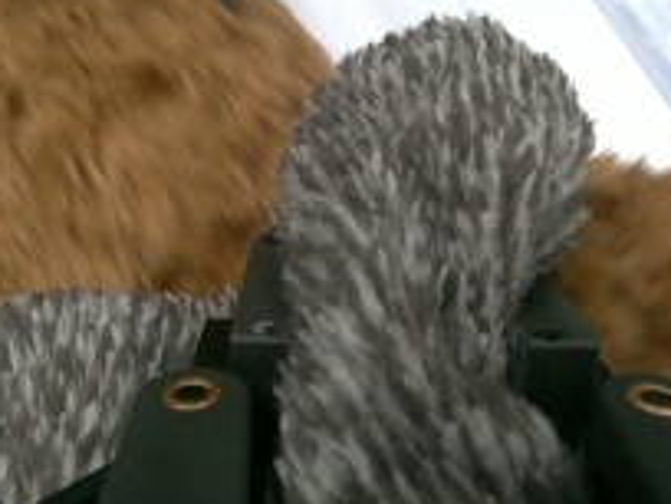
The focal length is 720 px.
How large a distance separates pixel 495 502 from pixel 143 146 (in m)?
0.091

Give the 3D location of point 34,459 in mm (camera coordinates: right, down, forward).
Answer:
(-36, 25, 85)

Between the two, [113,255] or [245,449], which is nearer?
[245,449]

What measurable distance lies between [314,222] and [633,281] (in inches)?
1.65

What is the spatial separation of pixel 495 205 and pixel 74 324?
0.058m

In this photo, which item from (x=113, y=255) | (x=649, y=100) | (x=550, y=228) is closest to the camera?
(x=550, y=228)

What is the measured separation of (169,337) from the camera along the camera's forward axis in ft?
0.319

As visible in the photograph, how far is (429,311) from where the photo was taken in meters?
0.077

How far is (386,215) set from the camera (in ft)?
0.267

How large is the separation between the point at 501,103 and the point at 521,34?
0.218 m

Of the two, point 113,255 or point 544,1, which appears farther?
point 544,1

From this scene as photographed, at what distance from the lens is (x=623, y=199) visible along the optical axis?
0.095m

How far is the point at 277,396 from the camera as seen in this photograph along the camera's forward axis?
0.077m

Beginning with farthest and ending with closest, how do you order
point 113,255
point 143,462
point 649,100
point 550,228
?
point 649,100
point 113,255
point 550,228
point 143,462

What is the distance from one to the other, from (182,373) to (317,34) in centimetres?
22.7

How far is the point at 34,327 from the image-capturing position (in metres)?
0.096

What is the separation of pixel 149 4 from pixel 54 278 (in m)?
0.059

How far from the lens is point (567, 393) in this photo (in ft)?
0.264

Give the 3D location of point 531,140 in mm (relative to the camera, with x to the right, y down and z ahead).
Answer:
(23, -13, 86)

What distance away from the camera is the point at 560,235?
0.087m

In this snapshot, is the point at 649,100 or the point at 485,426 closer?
the point at 485,426

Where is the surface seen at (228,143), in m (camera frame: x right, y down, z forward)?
(-0.020, -0.021, 0.134)

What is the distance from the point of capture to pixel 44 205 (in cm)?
12.9
